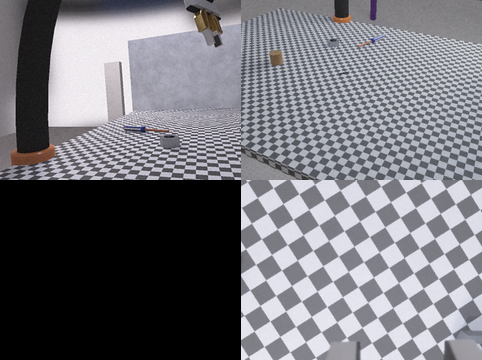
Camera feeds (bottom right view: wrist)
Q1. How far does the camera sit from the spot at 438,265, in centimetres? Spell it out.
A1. Thirty-three centimetres

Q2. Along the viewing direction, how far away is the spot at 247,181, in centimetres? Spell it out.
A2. Thirty-two centimetres

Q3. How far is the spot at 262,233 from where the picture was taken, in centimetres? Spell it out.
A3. Thirty-two centimetres

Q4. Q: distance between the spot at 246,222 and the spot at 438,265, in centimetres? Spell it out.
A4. Eighteen centimetres

